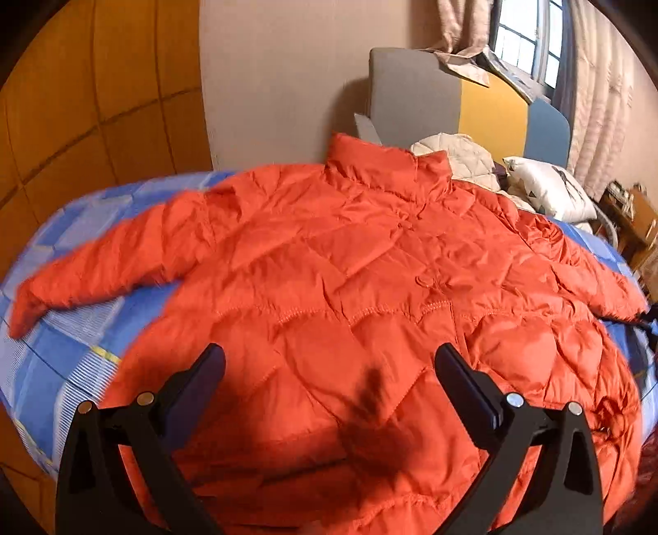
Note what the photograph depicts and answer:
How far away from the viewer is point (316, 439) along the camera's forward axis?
0.131m

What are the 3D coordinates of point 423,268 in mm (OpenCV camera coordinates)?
(93, -8, 236)

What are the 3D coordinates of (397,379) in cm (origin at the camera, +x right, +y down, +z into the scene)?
(4.7, 7.0, 16.0)

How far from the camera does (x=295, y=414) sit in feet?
0.469

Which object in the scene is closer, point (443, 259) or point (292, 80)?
point (443, 259)

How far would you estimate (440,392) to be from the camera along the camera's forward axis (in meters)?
0.152

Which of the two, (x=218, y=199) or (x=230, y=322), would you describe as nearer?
(x=230, y=322)

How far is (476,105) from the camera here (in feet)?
2.477

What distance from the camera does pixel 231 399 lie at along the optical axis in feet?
0.478

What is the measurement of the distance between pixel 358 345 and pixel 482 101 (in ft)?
3.821

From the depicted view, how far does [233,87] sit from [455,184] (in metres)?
1.342

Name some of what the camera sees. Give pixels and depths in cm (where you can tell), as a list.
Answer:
- window (526,37)
- cream quilt (460,161): 74.8 cm
- orange quilted puffer jacket (370,288): 21.5 cm
- wooden wardrobe (82,103)

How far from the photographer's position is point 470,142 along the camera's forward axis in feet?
2.558

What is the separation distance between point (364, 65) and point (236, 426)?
1421 millimetres

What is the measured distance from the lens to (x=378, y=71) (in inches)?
29.34

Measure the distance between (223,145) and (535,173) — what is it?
5.337 ft

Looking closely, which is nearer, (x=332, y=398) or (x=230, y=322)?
(x=332, y=398)

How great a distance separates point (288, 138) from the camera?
1288 mm
